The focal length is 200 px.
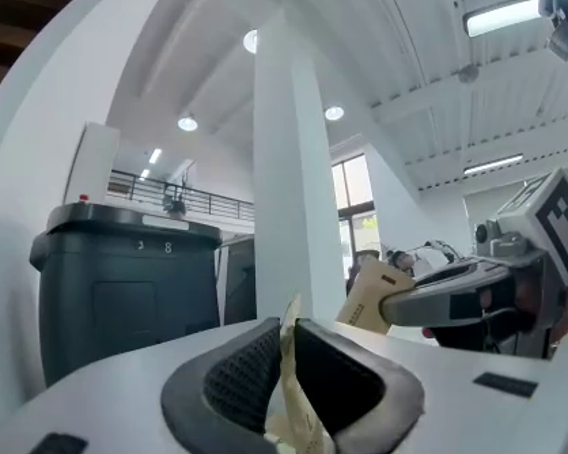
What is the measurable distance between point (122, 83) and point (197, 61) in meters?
1.810

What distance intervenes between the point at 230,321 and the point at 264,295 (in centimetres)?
43.4

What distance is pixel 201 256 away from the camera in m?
0.643

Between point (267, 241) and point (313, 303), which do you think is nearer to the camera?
point (313, 303)

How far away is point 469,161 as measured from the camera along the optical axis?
3.122m

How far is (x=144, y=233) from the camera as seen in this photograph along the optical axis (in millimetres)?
471

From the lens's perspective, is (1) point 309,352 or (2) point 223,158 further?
(2) point 223,158

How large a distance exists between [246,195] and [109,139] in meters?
5.773

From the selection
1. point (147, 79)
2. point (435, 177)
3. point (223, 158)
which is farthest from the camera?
point (223, 158)

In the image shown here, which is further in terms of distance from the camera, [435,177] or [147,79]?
[435,177]

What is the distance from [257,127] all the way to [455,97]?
7.854 feet

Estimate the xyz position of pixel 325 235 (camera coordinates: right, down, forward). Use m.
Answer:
(0.132, 0.029, 0.640)

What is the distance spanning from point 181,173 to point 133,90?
287.0 centimetres

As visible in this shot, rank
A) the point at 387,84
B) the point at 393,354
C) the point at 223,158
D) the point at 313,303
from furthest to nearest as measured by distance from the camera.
1. the point at 223,158
2. the point at 387,84
3. the point at 313,303
4. the point at 393,354

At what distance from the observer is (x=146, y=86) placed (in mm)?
3275

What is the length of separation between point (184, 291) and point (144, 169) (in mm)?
6351

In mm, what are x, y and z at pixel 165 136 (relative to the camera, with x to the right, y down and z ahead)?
(-3297, -2468, 4882)

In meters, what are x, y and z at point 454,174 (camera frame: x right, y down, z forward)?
(3.960, -1.179, 3.818)

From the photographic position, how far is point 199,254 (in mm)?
631

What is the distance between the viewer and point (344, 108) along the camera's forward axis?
1.814 m

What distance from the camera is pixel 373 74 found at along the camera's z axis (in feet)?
5.341

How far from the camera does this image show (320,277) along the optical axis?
1.901ft

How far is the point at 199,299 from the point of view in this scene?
23.64 inches
